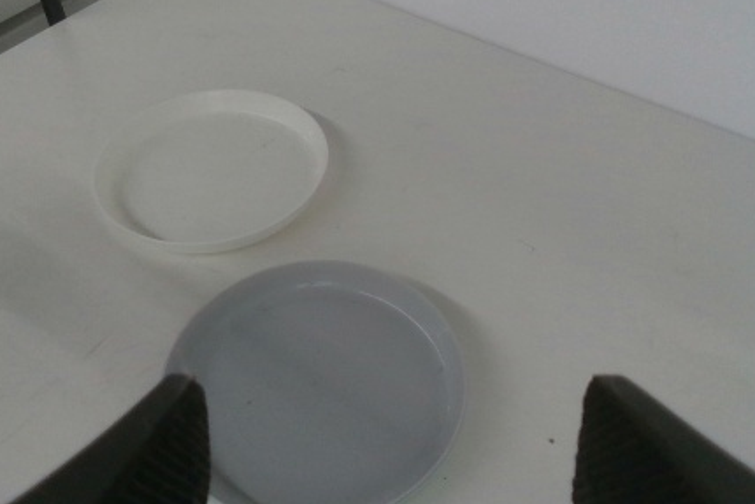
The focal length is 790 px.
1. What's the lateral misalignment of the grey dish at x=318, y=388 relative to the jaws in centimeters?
left 3.0 centimeters
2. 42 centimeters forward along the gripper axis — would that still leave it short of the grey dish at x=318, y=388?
no
